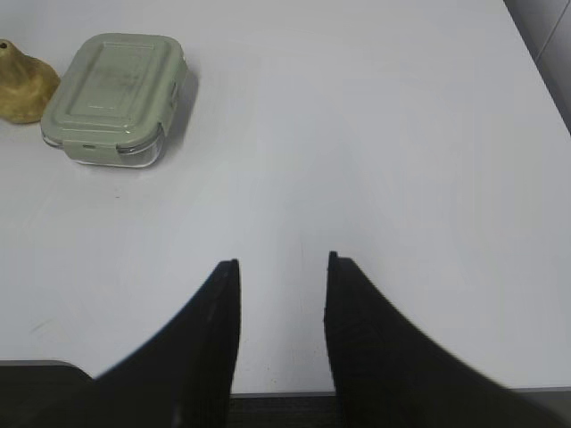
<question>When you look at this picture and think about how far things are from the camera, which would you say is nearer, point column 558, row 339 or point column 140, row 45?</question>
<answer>point column 558, row 339</answer>
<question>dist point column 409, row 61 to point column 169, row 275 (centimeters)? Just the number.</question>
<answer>34.5</answer>
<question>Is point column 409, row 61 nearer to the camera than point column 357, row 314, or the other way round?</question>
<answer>point column 357, row 314</answer>
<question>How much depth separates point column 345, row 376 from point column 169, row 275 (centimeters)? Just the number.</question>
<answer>25.8</answer>
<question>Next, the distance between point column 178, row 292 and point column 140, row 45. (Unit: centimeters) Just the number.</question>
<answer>23.9</answer>
